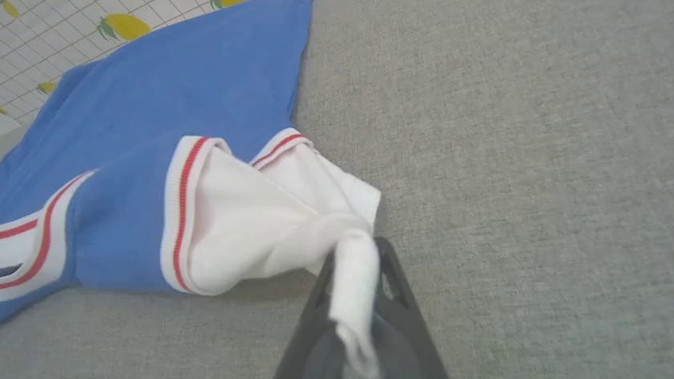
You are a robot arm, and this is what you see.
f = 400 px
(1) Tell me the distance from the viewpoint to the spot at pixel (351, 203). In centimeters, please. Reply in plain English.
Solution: Its depth is about 16 centimeters.
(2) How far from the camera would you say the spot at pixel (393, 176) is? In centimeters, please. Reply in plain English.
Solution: That's 18 centimeters.
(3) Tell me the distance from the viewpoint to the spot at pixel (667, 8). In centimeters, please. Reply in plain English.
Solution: About 17 centimeters.
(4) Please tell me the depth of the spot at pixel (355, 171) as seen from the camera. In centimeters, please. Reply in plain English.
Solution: Approximately 19 centimeters.
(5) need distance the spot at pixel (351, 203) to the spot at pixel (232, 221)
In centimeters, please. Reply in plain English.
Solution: I'd say 5 centimeters.
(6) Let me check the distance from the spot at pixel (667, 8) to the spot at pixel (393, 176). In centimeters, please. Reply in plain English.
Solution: Estimated: 14 centimeters.
